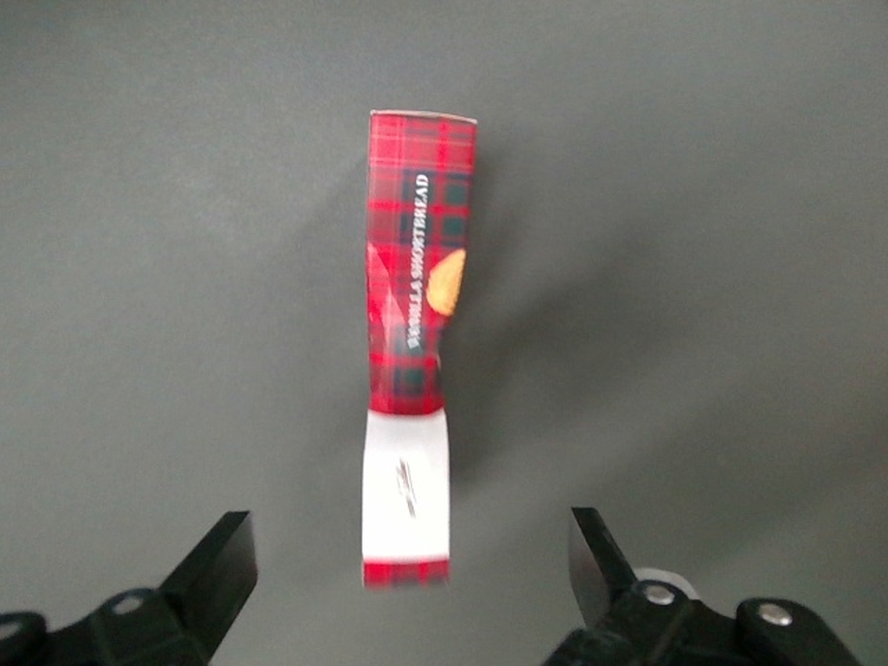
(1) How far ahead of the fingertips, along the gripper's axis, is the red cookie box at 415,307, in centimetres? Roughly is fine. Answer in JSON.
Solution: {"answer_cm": 6}
